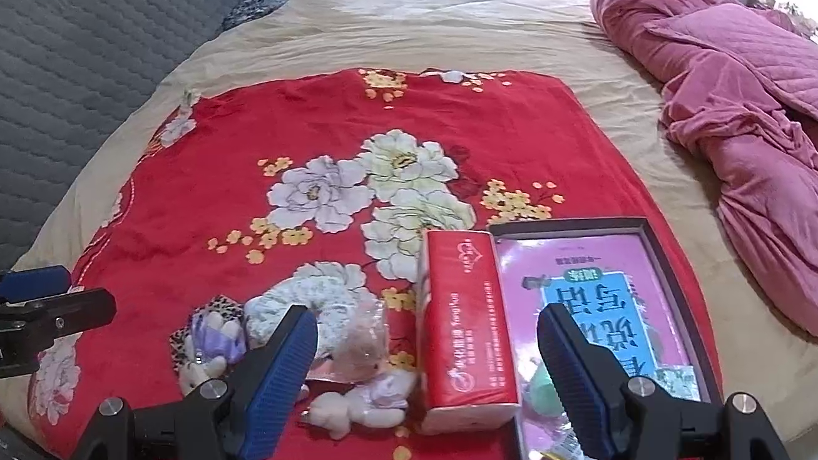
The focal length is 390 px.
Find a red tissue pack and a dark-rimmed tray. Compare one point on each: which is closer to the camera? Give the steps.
Red tissue pack: at (465, 335), depth ~ 30.0 cm
Dark-rimmed tray: at (678, 291), depth ~ 38.1 cm
Depths: 30.0 < 38.1
Closer to the camera: red tissue pack
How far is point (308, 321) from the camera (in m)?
0.113
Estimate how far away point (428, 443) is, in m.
0.299
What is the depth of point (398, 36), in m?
0.991
